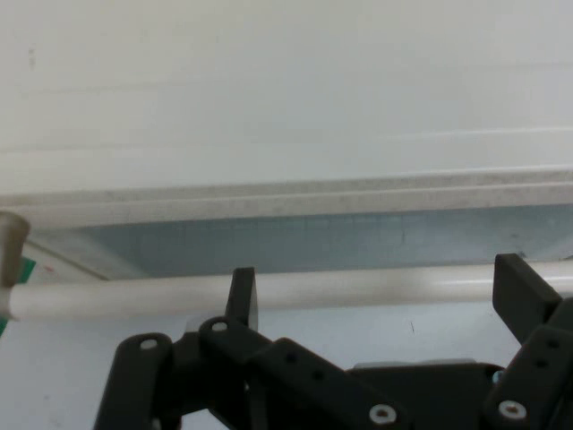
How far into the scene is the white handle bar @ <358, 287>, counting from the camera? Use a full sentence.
The distance from the camera to the white handle bar @ <358, 287> is 25.8 cm.
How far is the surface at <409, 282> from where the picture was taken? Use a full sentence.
The distance between the lens and the surface at <409, 282> is 25.8 cm.
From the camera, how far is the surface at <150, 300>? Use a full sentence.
Judging by eye, the surface at <150, 300> is 25.8 cm from the camera.
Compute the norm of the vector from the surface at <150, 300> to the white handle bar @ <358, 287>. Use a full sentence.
The Euclidean distance from the surface at <150, 300> to the white handle bar @ <358, 287> measures 9.9 cm.
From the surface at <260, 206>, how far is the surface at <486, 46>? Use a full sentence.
The straight-line distance between the surface at <260, 206> and the surface at <486, 46> is 14.1 cm.
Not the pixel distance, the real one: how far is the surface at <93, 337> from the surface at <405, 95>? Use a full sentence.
Measured point to point, the surface at <93, 337> and the surface at <405, 95> are 42.6 cm apart.
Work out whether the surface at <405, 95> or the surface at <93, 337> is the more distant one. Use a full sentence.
Between the surface at <405, 95> and the surface at <93, 337>, the more distant from the lens is the surface at <93, 337>.
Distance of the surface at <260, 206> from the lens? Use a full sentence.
The depth of the surface at <260, 206> is 27.6 cm.
